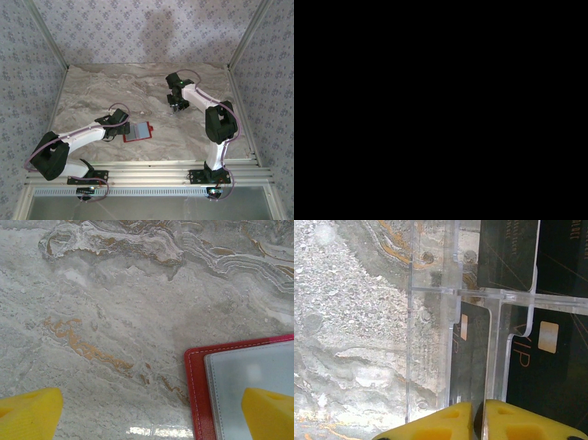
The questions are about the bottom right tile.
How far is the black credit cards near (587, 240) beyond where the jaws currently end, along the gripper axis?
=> 12 millimeters
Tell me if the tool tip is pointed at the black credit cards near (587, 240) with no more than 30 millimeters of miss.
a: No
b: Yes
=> a: No
